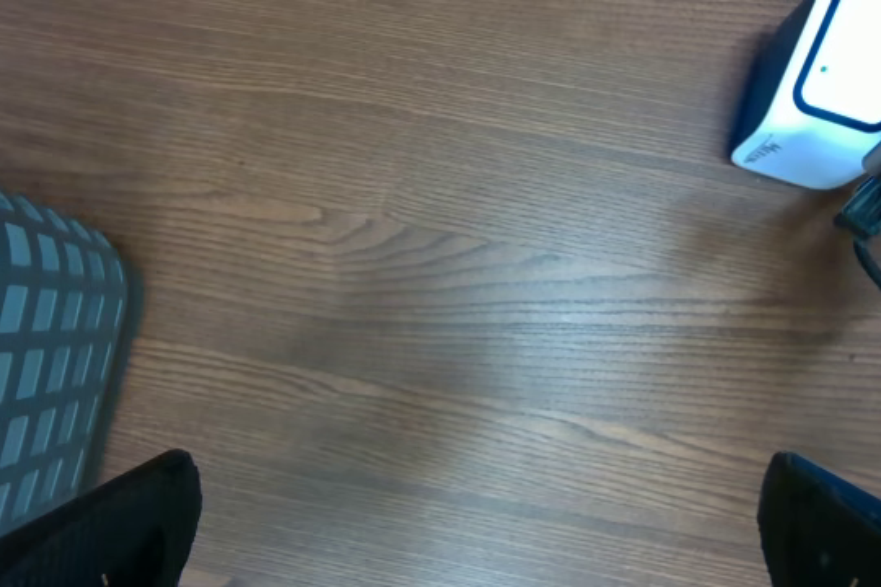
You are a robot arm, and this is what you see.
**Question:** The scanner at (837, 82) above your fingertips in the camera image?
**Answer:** Yes.

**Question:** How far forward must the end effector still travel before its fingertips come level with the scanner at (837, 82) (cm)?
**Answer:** ~31.1 centimetres.

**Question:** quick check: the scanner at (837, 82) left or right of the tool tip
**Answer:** Right.

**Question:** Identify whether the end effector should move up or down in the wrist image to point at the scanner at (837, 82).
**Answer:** Up.

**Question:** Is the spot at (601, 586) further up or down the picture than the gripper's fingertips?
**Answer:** Down.

